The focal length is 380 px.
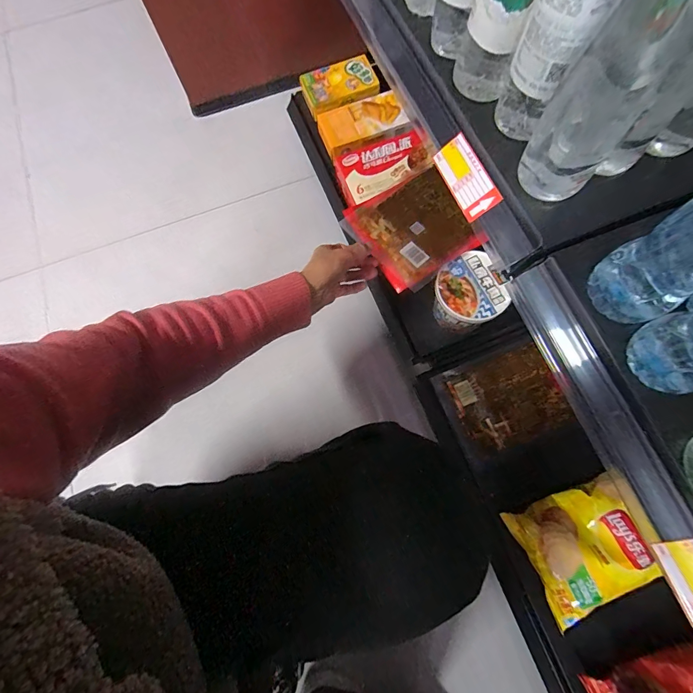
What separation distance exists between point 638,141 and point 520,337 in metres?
0.353

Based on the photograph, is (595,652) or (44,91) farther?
(44,91)

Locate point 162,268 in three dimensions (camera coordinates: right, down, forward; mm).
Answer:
(-438, -185, 905)

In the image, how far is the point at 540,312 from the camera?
2.039ft

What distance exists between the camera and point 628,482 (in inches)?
20.76

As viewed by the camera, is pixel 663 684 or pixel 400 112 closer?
pixel 663 684

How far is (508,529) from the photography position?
1.804 ft

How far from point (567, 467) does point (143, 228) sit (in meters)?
0.942

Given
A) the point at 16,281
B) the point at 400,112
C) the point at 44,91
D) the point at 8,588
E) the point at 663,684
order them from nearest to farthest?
the point at 8,588, the point at 663,684, the point at 400,112, the point at 16,281, the point at 44,91

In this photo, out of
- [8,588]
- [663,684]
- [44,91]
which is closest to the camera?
[8,588]

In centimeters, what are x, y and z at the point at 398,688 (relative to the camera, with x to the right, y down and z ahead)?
(8.0, 51.9, 57.5)

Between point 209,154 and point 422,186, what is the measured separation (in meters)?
0.574

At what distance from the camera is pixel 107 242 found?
0.830 metres

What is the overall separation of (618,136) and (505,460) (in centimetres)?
45.8

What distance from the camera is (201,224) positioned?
2.844 feet

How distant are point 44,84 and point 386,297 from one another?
1.059 meters

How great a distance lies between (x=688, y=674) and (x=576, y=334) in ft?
1.478

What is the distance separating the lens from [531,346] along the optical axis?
2.080 feet

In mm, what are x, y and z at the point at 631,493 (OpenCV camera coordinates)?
(391, 202, 521)

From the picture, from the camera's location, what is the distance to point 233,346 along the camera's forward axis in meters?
0.410

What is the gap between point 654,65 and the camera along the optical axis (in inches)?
10.59

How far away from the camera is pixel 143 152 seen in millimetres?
917

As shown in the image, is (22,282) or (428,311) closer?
(428,311)
